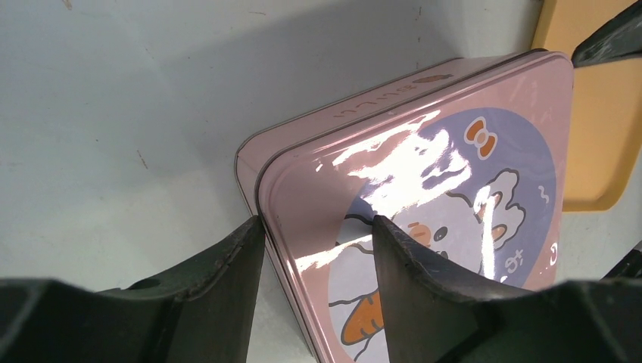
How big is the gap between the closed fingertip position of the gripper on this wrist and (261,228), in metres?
0.028

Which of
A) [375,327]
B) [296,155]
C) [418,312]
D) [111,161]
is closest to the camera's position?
[418,312]

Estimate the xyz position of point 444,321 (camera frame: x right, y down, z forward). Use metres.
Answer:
(0.023, 0.027, 0.062)

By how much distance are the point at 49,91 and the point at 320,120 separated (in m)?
0.115

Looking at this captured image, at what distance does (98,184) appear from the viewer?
14.9 cm

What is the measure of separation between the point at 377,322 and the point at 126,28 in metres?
0.184

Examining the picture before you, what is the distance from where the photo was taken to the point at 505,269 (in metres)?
0.209

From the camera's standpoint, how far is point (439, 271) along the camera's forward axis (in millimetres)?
83

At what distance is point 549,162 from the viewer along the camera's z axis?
0.191 meters

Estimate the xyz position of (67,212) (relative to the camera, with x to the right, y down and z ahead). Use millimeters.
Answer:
(-116, 14, 147)

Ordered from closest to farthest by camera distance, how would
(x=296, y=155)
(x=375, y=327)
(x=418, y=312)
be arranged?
(x=418, y=312) < (x=296, y=155) < (x=375, y=327)

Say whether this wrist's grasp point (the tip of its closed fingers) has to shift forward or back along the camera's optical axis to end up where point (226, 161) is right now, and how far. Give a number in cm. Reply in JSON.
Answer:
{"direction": "forward", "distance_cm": 2.3}

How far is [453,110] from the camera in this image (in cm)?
14.8

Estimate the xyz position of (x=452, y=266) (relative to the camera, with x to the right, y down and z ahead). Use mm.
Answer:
(34, 22, 86)

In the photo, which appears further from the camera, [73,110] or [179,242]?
[179,242]

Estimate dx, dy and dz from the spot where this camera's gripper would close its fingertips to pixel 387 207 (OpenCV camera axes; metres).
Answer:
(0.032, -0.006, 0.001)

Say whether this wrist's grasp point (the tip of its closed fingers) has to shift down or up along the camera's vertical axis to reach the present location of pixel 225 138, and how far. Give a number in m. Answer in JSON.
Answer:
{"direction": "up", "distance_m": 0.040}

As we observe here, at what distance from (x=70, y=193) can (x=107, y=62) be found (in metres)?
0.061

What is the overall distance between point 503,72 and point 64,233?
0.719ft

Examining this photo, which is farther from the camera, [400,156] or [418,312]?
[400,156]

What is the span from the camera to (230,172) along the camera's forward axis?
175 millimetres

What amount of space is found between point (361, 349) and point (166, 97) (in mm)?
161

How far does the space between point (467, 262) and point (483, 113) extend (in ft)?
0.285

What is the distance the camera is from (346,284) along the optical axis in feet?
0.506

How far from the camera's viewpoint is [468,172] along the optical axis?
0.166 m

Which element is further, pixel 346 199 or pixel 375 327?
pixel 375 327

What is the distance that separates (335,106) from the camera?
0.608ft
